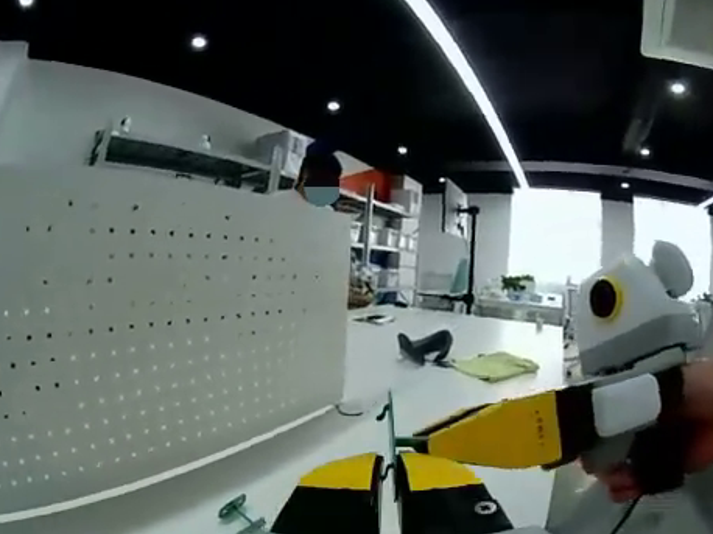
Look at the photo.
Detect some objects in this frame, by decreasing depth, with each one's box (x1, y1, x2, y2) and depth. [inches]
1. green potted plant: [501, 274, 534, 299]; 155.1 in
2. metal shelf: [89, 131, 272, 191]; 92.6 in
3. yellow-green cloth: [451, 352, 539, 383]; 36.0 in

